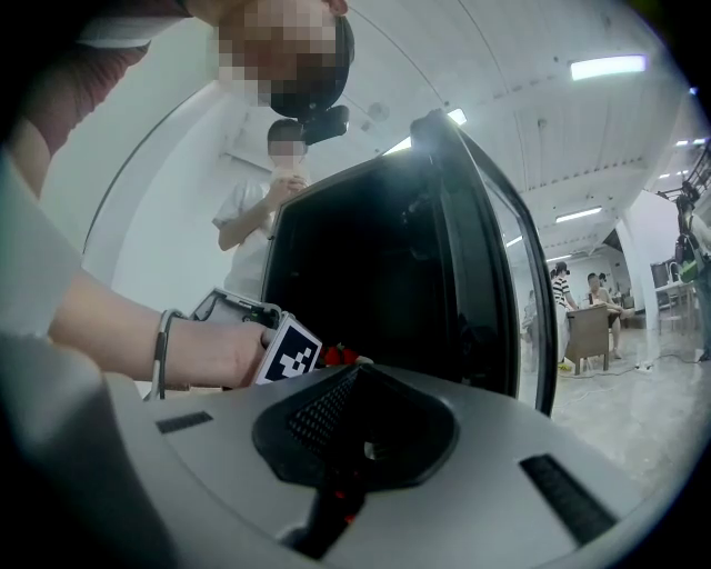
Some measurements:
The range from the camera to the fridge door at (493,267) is 10.4 cm.
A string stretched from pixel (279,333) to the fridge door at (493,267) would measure 16.7 cm.
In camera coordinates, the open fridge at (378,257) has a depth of 52.2 cm.
